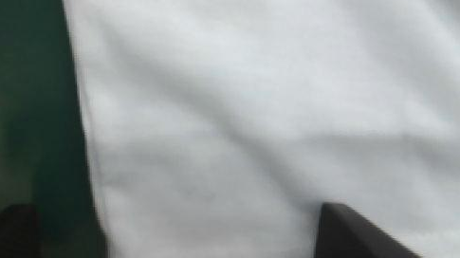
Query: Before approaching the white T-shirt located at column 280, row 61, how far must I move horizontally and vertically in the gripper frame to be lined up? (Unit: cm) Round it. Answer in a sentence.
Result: The gripper should go 2 cm right and 4 cm up.
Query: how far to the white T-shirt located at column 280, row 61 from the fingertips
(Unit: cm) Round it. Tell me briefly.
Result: 5 cm in a straight line.
